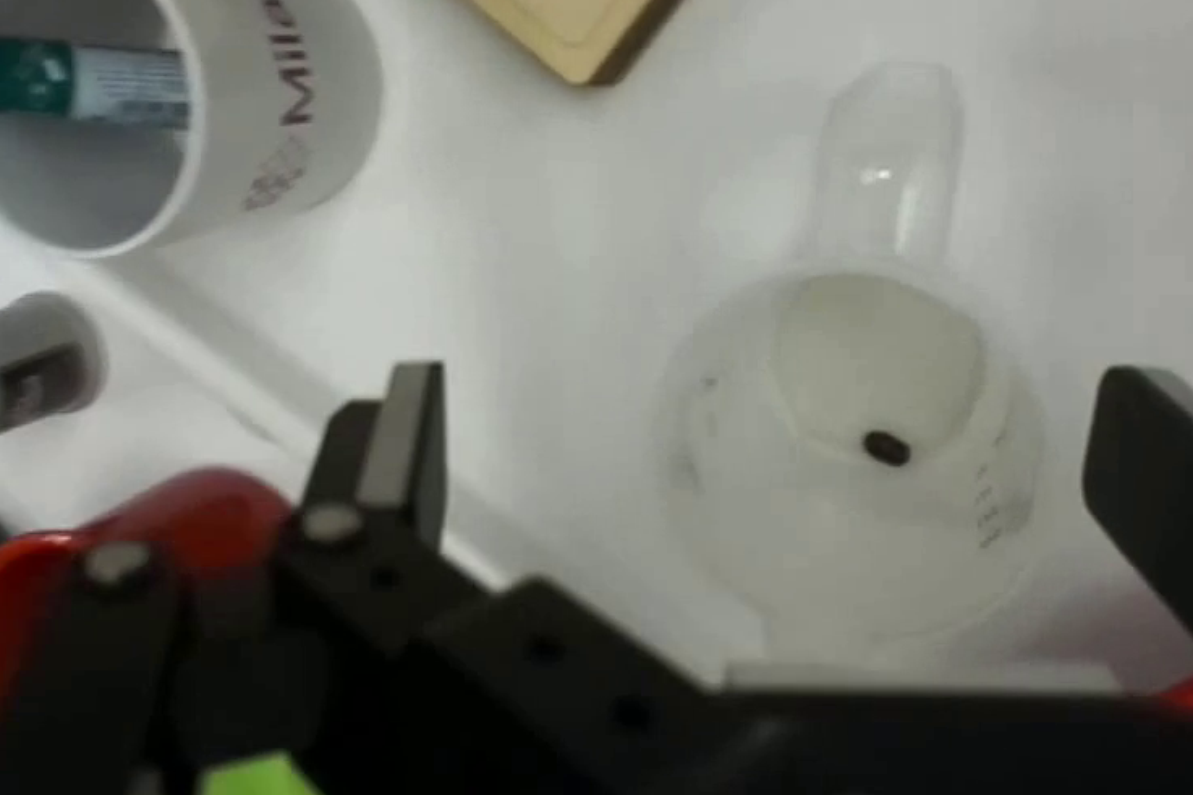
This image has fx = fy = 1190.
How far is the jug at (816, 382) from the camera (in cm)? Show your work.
Physical size: about 9.5 cm
Endpoints: (660, 424), (993, 335)
Size in pixels = sqrt((993 - 660)^2 + (424 - 335)^2) = 345 px
Depth = focal length * physical size / size in pixels = 1190 * 9.5 / 345 = 32.8 cm
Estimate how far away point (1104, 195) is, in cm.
30.1
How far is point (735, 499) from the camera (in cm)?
34.6
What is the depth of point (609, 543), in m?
0.366
